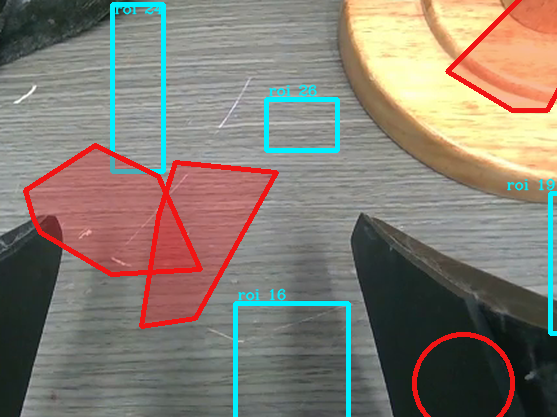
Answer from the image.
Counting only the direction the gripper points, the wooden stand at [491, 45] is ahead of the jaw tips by 7 centimetres.
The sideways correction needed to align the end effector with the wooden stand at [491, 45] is 11 centimetres to the right.
